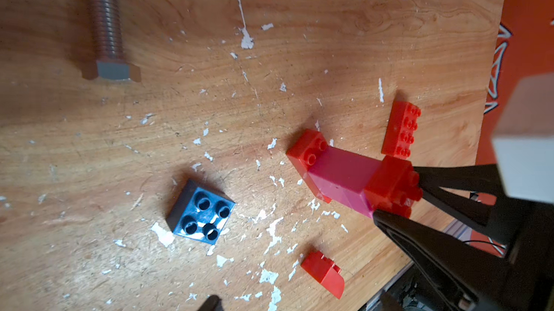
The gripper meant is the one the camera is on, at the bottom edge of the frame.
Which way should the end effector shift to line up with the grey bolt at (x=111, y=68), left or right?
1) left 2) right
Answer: 1
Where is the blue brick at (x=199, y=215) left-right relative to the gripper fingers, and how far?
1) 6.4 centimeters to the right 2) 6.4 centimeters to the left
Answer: 2
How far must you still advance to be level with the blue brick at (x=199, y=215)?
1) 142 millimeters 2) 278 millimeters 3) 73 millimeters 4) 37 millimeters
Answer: 3
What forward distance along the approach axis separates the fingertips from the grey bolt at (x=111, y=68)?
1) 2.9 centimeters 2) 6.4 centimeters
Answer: 2
